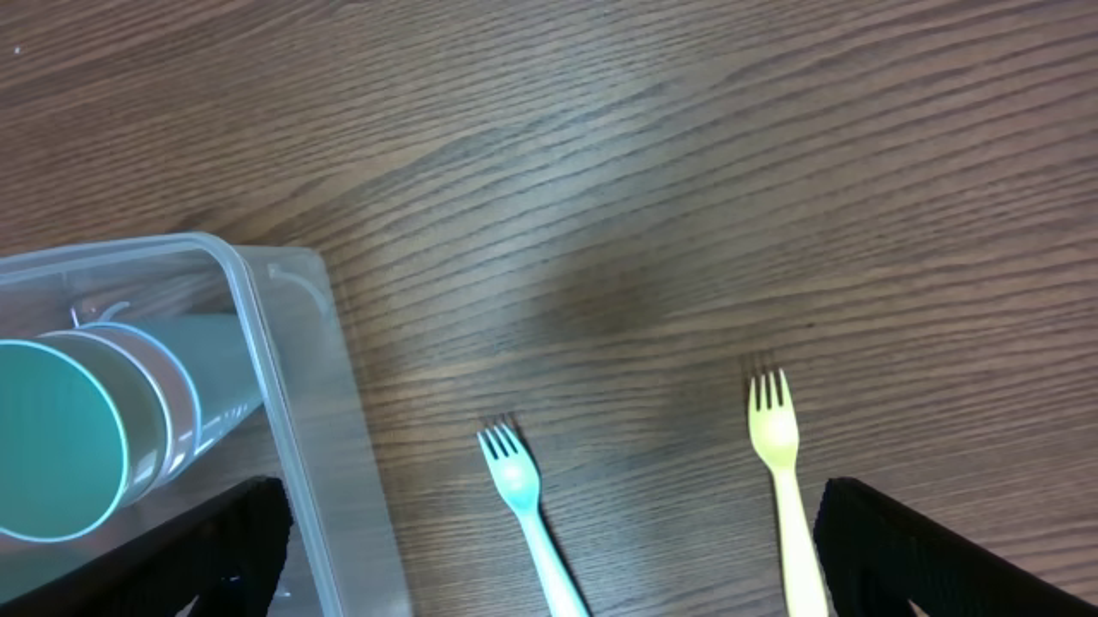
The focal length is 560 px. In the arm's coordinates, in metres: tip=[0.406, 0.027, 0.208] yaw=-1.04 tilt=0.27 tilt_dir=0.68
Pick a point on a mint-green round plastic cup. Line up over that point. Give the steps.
Mint-green round plastic cup: at (62, 434)
Spot straight below the gripper: (562, 309)
Error right in the image ≈ -0.189 m
Error up in the image ≈ -0.032 m
Image right, in the arm's axes = (cos(yaw), sin(yaw)) = (cos(-1.04), sin(-1.04)) = (0.506, -0.862)
Image up, in the arm's axes = (-sin(yaw), cos(yaw)) = (0.862, 0.506)
Move = error right × image right + error up × image up = -0.189 × (0.506, -0.862) + (-0.032) × (0.862, 0.506) = (-0.123, 0.147) m
Goal = tip + move = (0.406, 0.027) + (-0.123, 0.147) = (0.283, 0.174) m
Length of the move = √((-0.123)² + 0.147²) = 0.192 m
Lined up before moving (within 0.02 m)? 0.192 ≥ 0.02, so no
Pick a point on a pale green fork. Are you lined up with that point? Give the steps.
Pale green fork: at (772, 419)
Spot straight below the gripper: (562, 309)
Error right in the image ≈ 0.114 m
Error up in the image ≈ -0.058 m
Image right, in the arm's axes = (cos(yaw), sin(yaw)) = (cos(-1.04), sin(-1.04)) = (0.506, -0.862)
Image up, in the arm's axes = (-sin(yaw), cos(yaw)) = (0.862, 0.506)
Move = error right × image right + error up × image up = 0.114 × (0.506, -0.862) + (-0.058) × (0.862, 0.506) = (0.008, -0.128) m
Goal = tip + move = (0.406, 0.027) + (0.008, -0.128) = (0.414, -0.101) m
Length of the move = √(0.008² + (-0.128)²) = 0.128 m
Lined up (within 0.02 m)? 0.128 ≥ 0.02, so no
